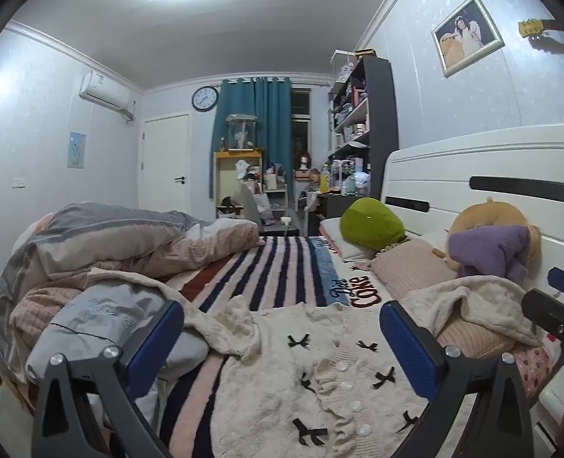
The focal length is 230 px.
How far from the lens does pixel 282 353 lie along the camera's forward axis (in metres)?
0.377

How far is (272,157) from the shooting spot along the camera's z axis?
317.9 cm

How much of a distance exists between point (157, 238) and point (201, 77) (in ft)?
11.317

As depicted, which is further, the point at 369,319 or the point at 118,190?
the point at 118,190

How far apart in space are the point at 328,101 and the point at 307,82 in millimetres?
455

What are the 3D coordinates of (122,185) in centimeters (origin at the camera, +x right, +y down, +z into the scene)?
(-247.3, -68.9, 293.7)

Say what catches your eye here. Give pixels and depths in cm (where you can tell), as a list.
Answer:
- green plush [373,225]: 100.4 cm
- pink pillow [478,337]
- striped bed cover [280,270]: 94.8 cm
- white headboard [473,176]: 70.9 cm
- purple knit [491,252]
- bunched duvet [106,244]: 48.2 cm

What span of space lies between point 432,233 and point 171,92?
4.060 m

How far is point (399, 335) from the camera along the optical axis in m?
0.089

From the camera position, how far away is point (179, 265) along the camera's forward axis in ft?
2.729

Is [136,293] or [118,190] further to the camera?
[118,190]

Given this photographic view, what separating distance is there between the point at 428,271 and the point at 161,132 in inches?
153.93

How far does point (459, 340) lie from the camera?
0.322 m

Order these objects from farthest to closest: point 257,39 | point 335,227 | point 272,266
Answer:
point 257,39
point 335,227
point 272,266

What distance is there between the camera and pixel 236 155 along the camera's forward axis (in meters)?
3.046

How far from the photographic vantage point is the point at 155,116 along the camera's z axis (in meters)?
3.117

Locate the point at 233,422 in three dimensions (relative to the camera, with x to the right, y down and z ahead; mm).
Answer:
(-68, 270, 235)

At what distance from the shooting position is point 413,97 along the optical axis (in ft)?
4.222
